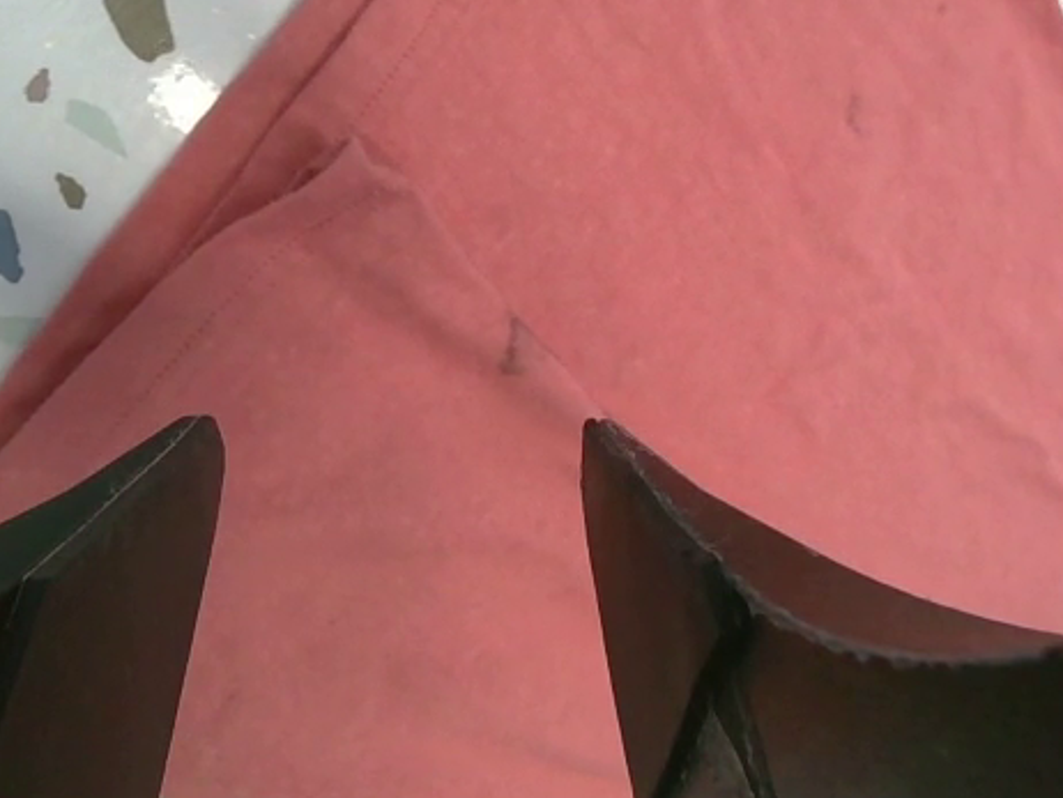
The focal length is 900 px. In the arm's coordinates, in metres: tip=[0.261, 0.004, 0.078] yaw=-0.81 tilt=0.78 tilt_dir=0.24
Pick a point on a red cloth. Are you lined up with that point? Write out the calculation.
Red cloth: pixel (705, 40)
Where the gripper would land if lowered straight down: (277, 345)
Offset right in the image ≈ 0.127 m
Offset up in the image ≈ 0.074 m
Image right, in the arm's axes = (cos(yaw), sin(yaw)) = (cos(-0.81), sin(-0.81)) = (0.689, -0.724)
Image up, in the arm's axes = (-sin(yaw), cos(yaw)) = (0.724, 0.689)
Move = offset right × image right + offset up × image up = 0.127 × (0.689, -0.724) + 0.074 × (0.724, 0.689) = (0.141, -0.041) m
Target = tip + move = (0.261, 0.004) + (0.141, -0.041) = (0.402, -0.037) m
Length of the move = √(0.141² + (-0.041)²) = 0.147 m
Lined up (within 0.02 m)? 0.147 ≥ 0.02, so no
